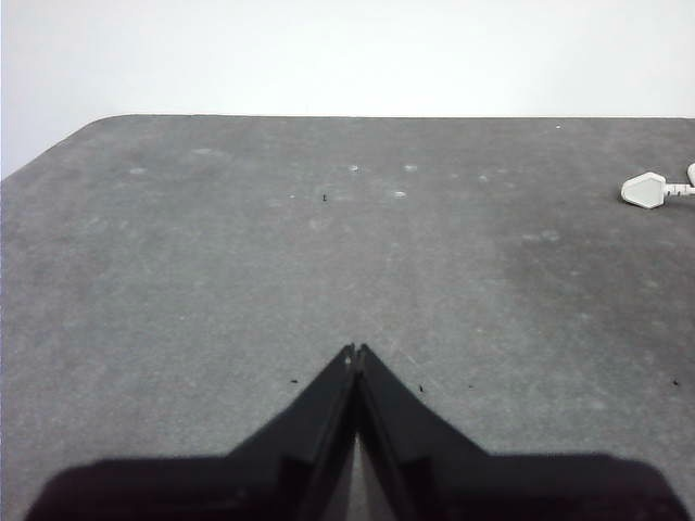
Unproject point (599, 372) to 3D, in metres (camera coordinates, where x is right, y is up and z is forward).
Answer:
(0.141, -0.065, 0.287)

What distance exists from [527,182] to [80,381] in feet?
1.426

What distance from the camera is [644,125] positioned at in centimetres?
68.2

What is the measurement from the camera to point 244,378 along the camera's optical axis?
28.0 cm

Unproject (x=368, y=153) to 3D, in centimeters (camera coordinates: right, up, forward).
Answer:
(1.5, 12.8, 58.6)

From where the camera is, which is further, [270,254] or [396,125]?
[396,125]

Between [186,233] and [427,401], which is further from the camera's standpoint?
[186,233]

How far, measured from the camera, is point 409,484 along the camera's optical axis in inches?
2.62

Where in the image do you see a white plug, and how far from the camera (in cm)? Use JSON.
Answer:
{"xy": [647, 191], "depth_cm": 46.4}

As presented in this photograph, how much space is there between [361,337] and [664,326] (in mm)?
198

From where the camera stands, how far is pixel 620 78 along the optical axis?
693mm

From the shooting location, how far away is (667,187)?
45.9 cm

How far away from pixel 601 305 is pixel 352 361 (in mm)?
280

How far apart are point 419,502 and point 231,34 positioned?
70.3 cm

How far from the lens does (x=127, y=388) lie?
0.893ft

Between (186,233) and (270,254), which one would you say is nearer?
(270,254)

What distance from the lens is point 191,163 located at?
553mm

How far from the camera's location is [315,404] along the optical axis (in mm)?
96
